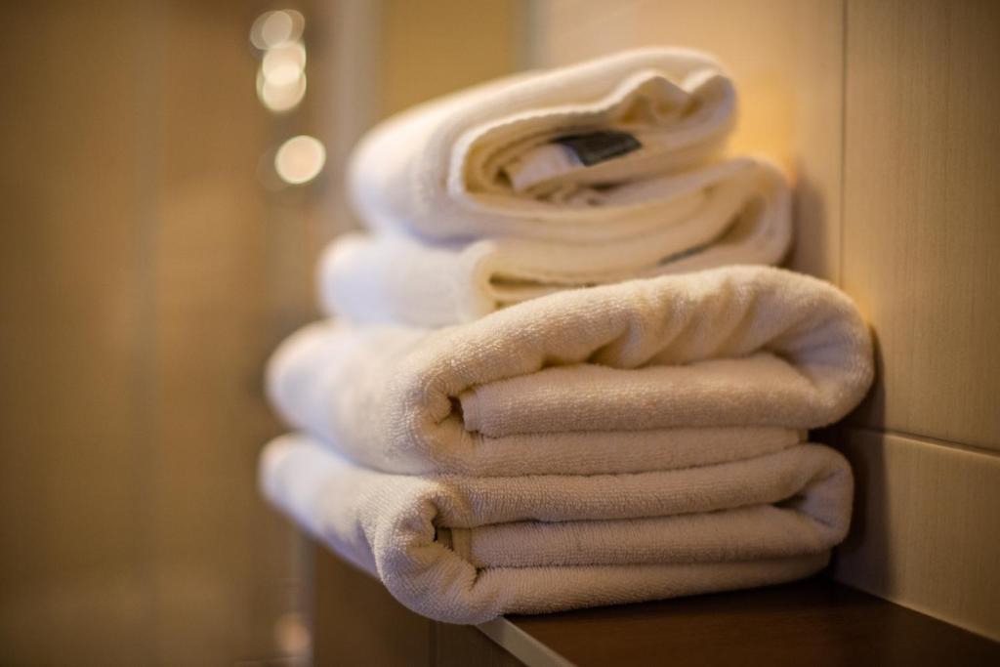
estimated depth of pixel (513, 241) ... 32.2in
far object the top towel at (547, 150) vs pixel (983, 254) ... the top towel at (547, 150)
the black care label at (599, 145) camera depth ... 33.0in
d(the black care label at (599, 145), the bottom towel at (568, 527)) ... 8.6in
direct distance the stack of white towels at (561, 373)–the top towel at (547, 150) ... 5.7in
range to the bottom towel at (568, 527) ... 29.6in
